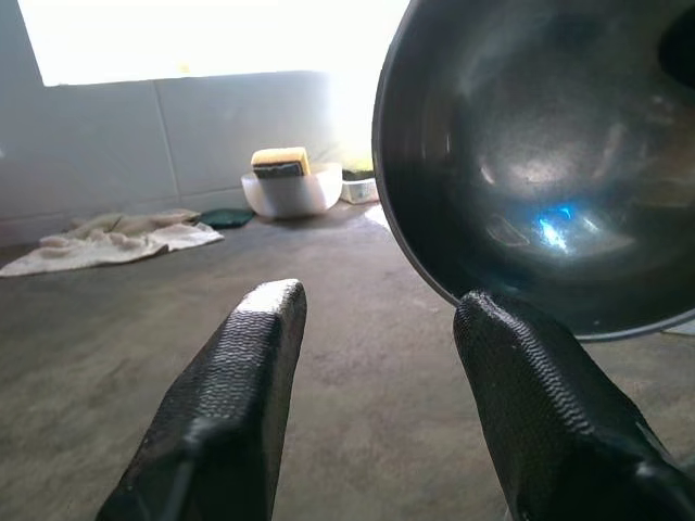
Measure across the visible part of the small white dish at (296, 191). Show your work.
True size ≈ 13.3 cm
Opposite edges: (247, 198), (341, 186)
Size in the image = sqrt((341 - 247)^2 + (198 - 186)^2) = 95 px
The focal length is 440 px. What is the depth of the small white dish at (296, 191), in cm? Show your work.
Distance from the camera = focal length * true size / size in the image = 440 * 13.3 / 95 = 61.6 cm
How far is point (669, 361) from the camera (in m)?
0.224
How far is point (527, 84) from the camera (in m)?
0.184
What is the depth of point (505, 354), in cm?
7.6
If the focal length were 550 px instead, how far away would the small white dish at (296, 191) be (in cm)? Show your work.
Distance from the camera = focal length * true size / size in the image = 550 * 13.3 / 95 = 77.0 cm
